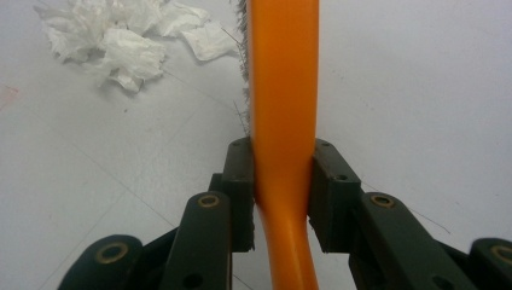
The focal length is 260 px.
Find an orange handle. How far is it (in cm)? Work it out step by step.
Pixel: (283, 21)
Endpoints: (252, 145), (313, 145)
Apparent size = 313 - 252 = 61 px
Actual size ~ 2.1 cm
Distance from the camera = focal length * actual size / apparent size = 260 * 2.1 / 61 = 9.0 cm
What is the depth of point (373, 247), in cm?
6.1
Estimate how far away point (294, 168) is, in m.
0.092
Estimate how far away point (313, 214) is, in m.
0.091
